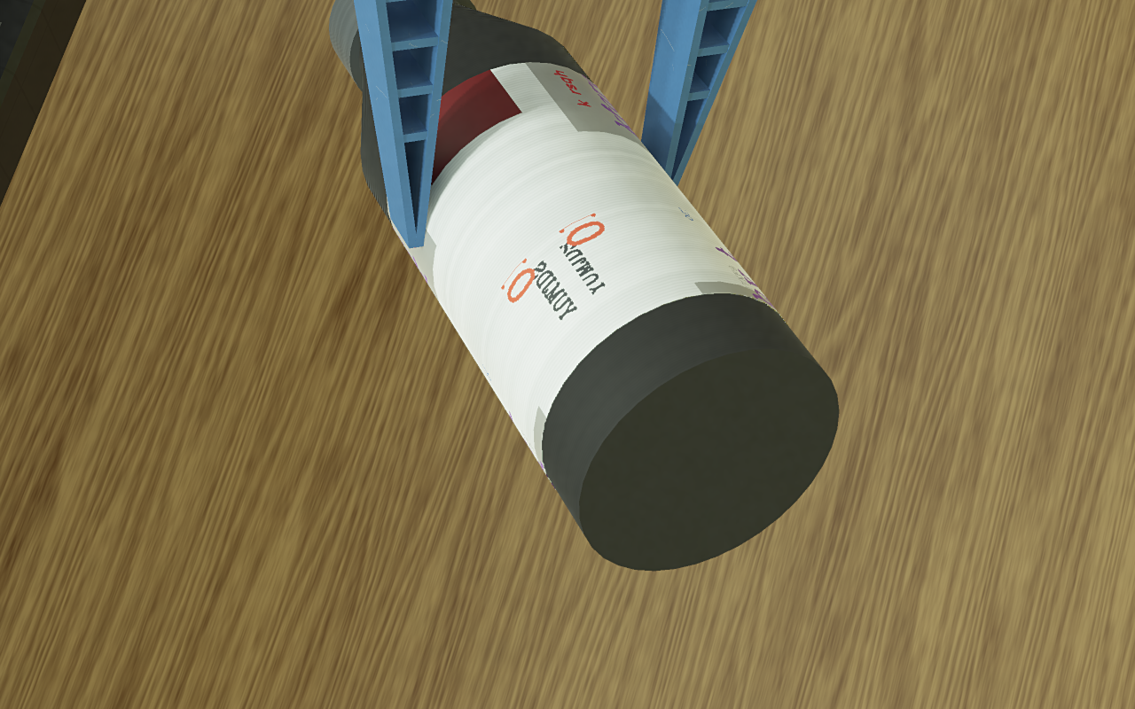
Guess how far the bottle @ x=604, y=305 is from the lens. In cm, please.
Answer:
33.3 cm.
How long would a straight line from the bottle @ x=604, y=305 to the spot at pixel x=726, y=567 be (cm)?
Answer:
110.0 cm.
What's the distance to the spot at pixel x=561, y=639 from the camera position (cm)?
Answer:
139.6 cm.
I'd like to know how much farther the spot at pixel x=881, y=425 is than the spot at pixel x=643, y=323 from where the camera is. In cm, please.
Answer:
112.4 cm.
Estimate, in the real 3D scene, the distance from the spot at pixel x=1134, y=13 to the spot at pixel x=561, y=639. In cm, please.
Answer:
65.7 cm.
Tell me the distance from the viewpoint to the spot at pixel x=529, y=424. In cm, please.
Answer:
34.2 cm.
